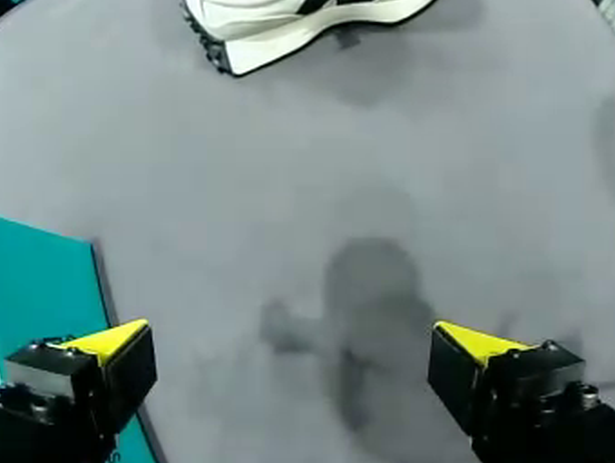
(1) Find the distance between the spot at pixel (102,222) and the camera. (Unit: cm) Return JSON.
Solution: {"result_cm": 30.8}
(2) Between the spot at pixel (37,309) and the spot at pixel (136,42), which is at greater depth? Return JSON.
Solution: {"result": "spot at pixel (136,42)"}
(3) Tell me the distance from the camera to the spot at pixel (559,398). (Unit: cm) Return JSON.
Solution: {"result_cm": 6.5}
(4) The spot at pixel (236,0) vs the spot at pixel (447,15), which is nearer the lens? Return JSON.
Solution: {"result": "spot at pixel (236,0)"}
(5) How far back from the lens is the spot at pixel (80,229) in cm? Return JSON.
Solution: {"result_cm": 30.8}
